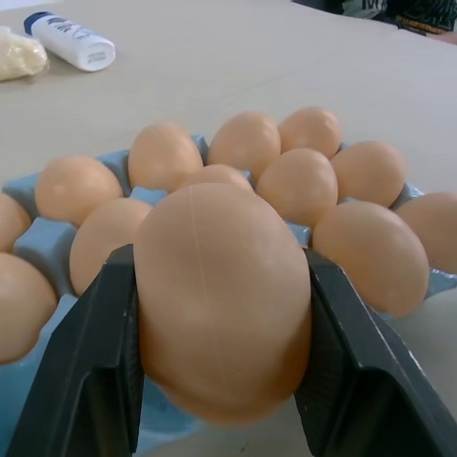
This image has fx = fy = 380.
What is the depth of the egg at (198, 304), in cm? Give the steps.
Physical size: about 3.2 cm
Opposite edges: (139, 309), (309, 297)
Size in the image = sqrt((309 - 139)^2 + (309 - 297)^2) = 170 px
Distance from the camera = focal length * physical size / size in the image = 380 * 3.2 / 170 = 7.2 cm
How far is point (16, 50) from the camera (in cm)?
35.2
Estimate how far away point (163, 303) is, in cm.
6.9
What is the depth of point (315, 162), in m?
0.17
